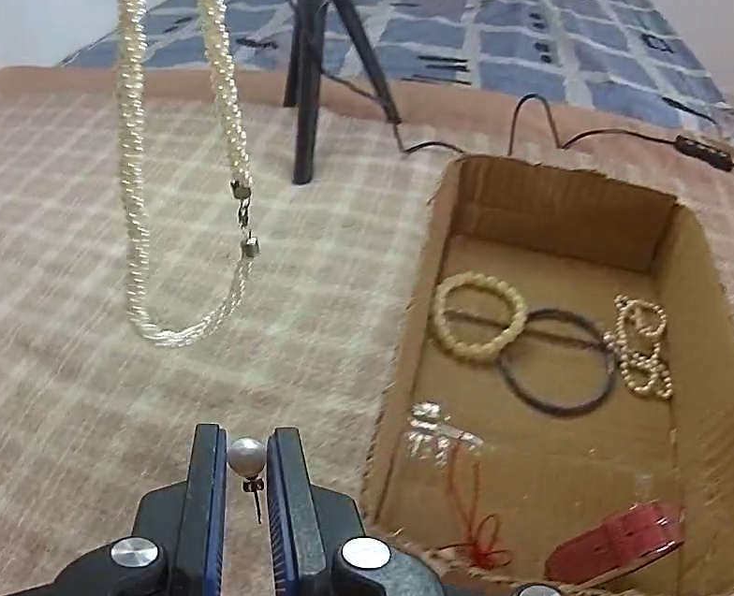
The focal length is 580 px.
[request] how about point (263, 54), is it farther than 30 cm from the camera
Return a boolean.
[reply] True
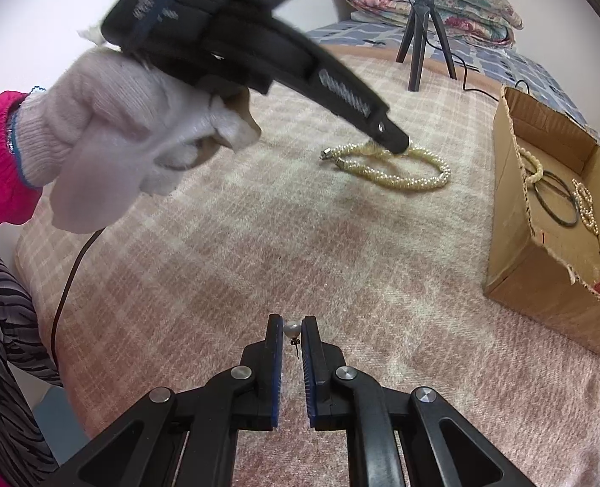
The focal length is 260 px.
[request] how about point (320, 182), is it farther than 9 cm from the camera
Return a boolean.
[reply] True
